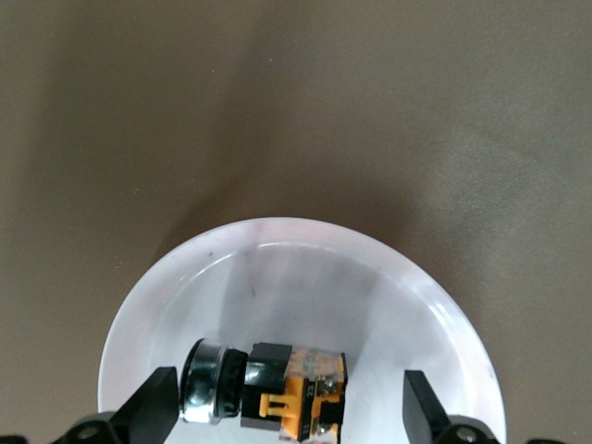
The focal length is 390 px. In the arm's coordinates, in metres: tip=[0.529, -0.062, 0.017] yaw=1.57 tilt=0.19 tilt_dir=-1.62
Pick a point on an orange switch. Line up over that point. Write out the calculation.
Orange switch: at (273, 391)
Going straight down, the gripper lands at: (294, 379)
Error right in the image: about -0.005 m
Error up in the image: about 0.002 m
Image right, in the arm's axes = (cos(yaw), sin(yaw)) = (cos(1.57), sin(1.57)) = (0.001, 1.000)
Image up, in the arm's axes = (-sin(yaw), cos(yaw)) = (-1.000, 0.001)
Move = error right * image right + error up * image up = -0.005 * (0.001, 1.000) + 0.002 * (-1.000, 0.001) = (-0.002, -0.005) m
New position = tip + move = (0.529, -0.062) + (-0.002, -0.005) = (0.527, -0.067) m
Length of the move = sqrt((-0.002)^2 + (-0.005)^2) = 0.005 m
Lined up already (within 0.02 m)? 0.005 < 0.02, so yes
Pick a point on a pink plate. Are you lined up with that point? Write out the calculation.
Pink plate: at (296, 249)
Going straight down, the gripper lands at: (294, 379)
Error right in the image: about -0.002 m
Error up in the image: about 0.054 m
Image right, in the arm's axes = (cos(yaw), sin(yaw)) = (cos(1.57), sin(1.57)) = (0.001, 1.000)
Image up, in the arm's axes = (-sin(yaw), cos(yaw)) = (-1.000, 0.001)
Move = error right * image right + error up * image up = -0.002 * (0.001, 1.000) + 0.054 * (-1.000, 0.001) = (-0.054, -0.002) m
New position = tip + move = (0.529, -0.062) + (-0.054, -0.002) = (0.475, -0.064) m
Length of the move = sqrt((-0.054)^2 + (-0.002)^2) = 0.054 m
Lined up (within 0.02 m)? 0.054 >= 0.02, so no
